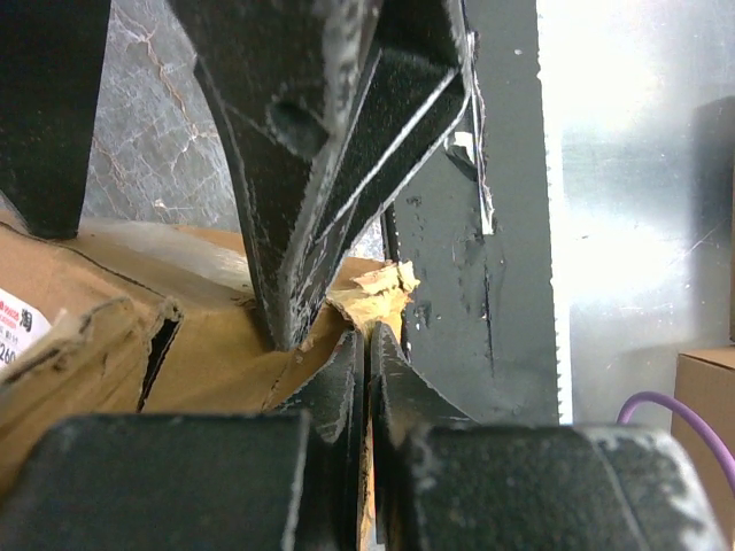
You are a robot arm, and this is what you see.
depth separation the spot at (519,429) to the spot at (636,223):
12 inches
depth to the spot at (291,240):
3 inches
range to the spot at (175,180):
10 inches
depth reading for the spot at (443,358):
12 inches
